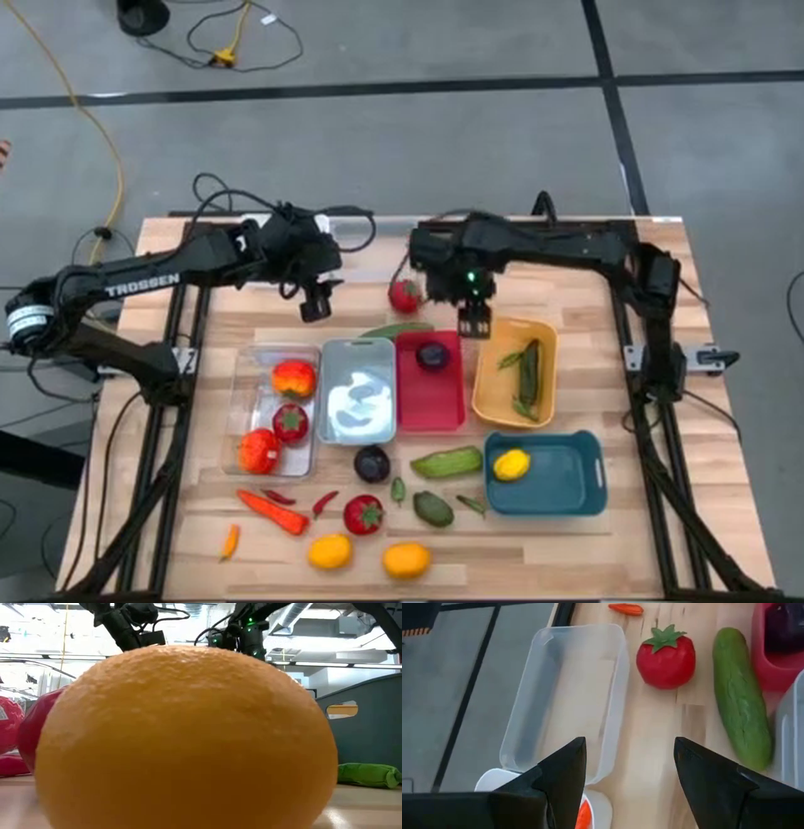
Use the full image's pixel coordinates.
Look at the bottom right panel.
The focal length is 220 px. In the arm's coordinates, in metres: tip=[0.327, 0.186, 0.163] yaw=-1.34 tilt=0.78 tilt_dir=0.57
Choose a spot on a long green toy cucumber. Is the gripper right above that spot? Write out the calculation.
Long green toy cucumber: at (740, 698)
Where the gripper would land: (664, 776)
Error right in the image ≈ 0.085 m
Error up in the image ≈ 0.068 m
Image right, in the arm's axes = (cos(yaw), sin(yaw)) = (cos(-1.34), sin(-1.34)) = (0.229, -0.973)
Image up, in the arm's axes = (-sin(yaw), cos(yaw)) = (0.973, 0.229)
Move = error right · image right + error up · image up = 0.085 · (0.229, -0.973) + 0.068 · (0.973, 0.229) = (0.086, -0.067) m
Goal = tip + move = (0.327, 0.186) + (0.086, -0.067) = (0.413, 0.119) m
Distance to move = √(0.086² + (-0.067)²) = 0.109 m
Lined up (within 0.02 m)? 0.109 ≥ 0.02, so no
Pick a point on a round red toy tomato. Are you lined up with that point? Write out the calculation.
Round red toy tomato: at (665, 653)
Where the gripper would land: (664, 776)
Error right in the image ≈ 0.019 m
Error up in the image ≈ 0.119 m
Image right, in the arm's axes = (cos(yaw), sin(yaw)) = (cos(-1.34), sin(-1.34)) = (0.229, -0.973)
Image up, in the arm's axes = (-sin(yaw), cos(yaw)) = (0.973, 0.229)
Move = error right · image right + error up · image up = 0.019 · (0.229, -0.973) + 0.119 · (0.973, 0.229) = (0.120, 0.009) m
Goal = tip + move = (0.327, 0.186) + (0.120, 0.009) = (0.447, 0.195) m
Distance to move = √(0.120² + 0.009²) = 0.120 m
Lined up (within 0.02 m)? 0.120 ≥ 0.02, so no
